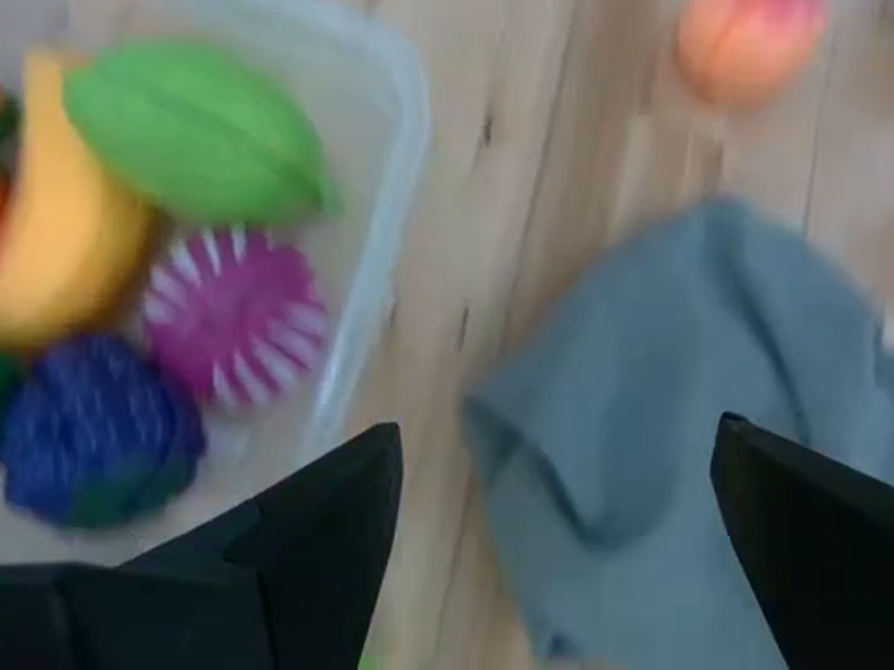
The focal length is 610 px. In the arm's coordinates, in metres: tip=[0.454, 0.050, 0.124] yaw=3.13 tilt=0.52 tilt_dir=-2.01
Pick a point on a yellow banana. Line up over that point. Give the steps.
Yellow banana: at (62, 220)
Spot straight below the gripper: (451, 429)
Offset right in the image ≈ -0.119 m
Offset up in the image ≈ 0.062 m
Image right, in the arm's axes = (cos(yaw), sin(yaw)) = (cos(3.13), sin(3.13)) = (-1.000, 0.012)
Image up, in the arm's axes = (-sin(yaw), cos(yaw)) = (-0.012, -1.000)
Move = offset right * image right + offset up * image up = -0.119 * (-1.000, 0.012) + 0.062 * (-0.012, -1.000) = (0.118, -0.063) m
New position = tip + move = (0.454, 0.050) + (0.118, -0.063) = (0.572, -0.013) m
Length of the move = sqrt(0.118^2 + (-0.063)^2) = 0.134 m
Lined up before moving (within 0.02 m)? 0.134 >= 0.02, so no
